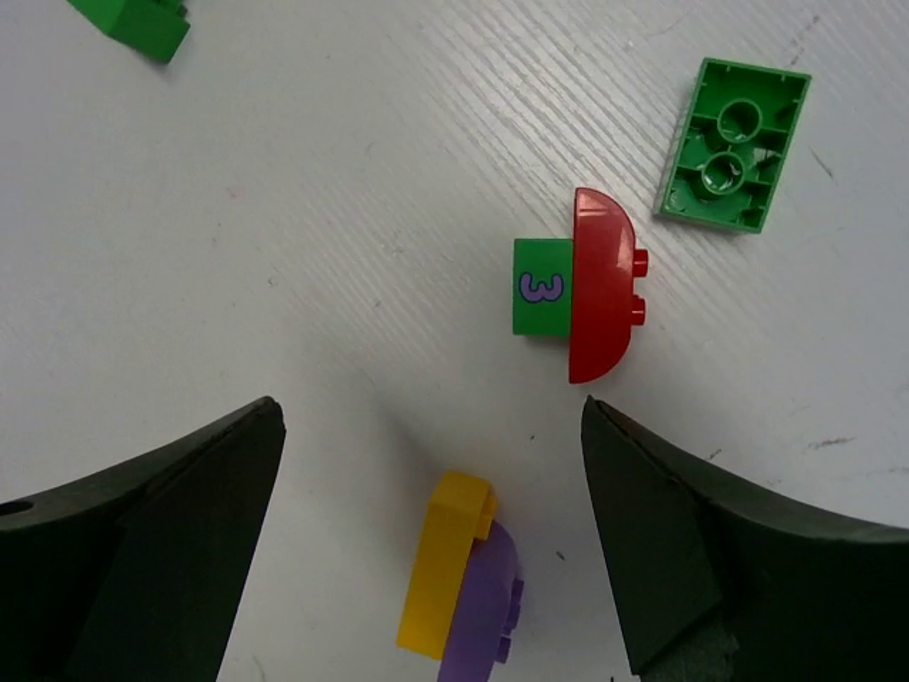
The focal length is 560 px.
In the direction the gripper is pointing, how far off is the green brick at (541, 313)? 1.7 inches
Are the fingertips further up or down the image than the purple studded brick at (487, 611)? Up
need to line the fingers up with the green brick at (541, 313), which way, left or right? Right
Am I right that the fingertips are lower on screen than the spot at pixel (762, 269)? Yes
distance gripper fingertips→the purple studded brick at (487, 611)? 4.0 inches
